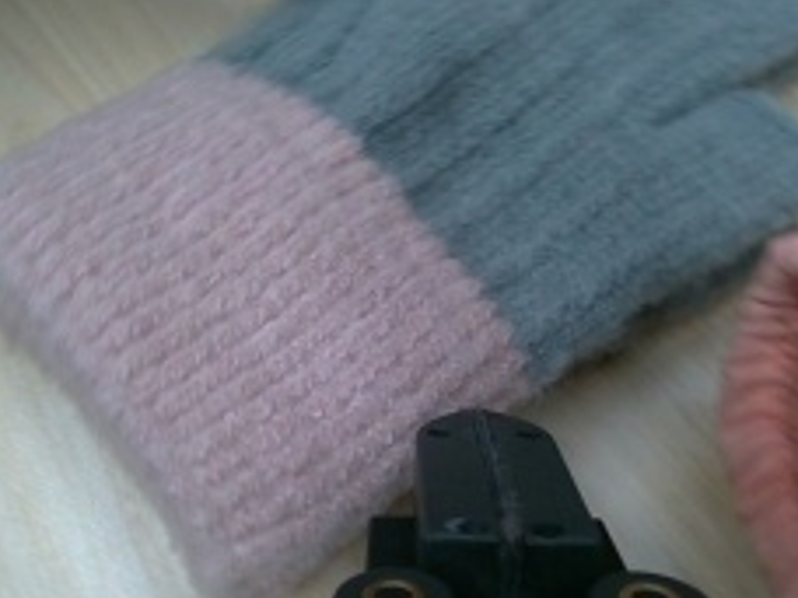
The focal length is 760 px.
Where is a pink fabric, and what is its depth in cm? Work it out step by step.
Location: (229, 285)
Edge pixels: (92, 415), (392, 185)
Size in the image = √((392 - 92)² + (415 - 185)²) = 378 px
Physical size ≈ 6.2 cm
Depth = focal length × physical size / size in the image = 760 × 6.2 / 378 = 12.5 cm
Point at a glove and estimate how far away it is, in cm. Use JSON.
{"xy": [327, 243], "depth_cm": 12.3}
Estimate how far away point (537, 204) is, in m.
0.127
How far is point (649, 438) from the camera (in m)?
0.127
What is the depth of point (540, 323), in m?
0.119
